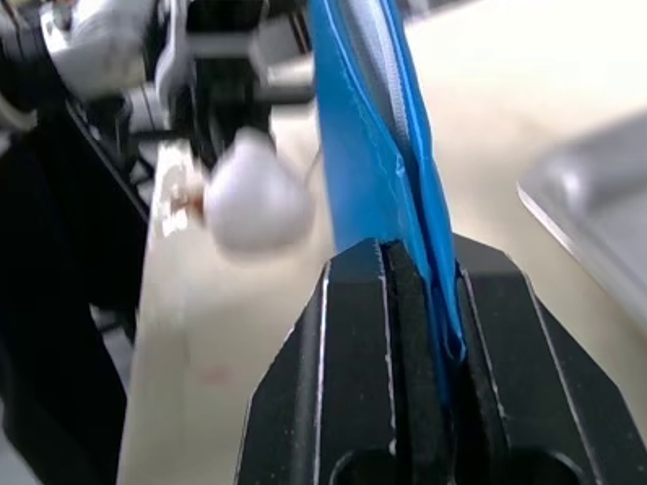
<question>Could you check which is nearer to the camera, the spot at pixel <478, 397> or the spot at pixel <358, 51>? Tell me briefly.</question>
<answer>Pretty sure it's the spot at pixel <478, 397>.</answer>
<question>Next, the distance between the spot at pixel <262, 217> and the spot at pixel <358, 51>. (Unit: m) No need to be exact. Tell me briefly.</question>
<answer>The distance is about 0.18 meters.</answer>
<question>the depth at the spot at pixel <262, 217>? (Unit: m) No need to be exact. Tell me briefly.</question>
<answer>Approximately 0.29 meters.</answer>
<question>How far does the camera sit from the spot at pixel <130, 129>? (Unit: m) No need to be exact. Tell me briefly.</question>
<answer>0.43 meters, roughly.</answer>
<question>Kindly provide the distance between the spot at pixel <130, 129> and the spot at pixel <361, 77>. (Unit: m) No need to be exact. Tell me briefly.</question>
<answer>My estimate is 0.35 meters.</answer>
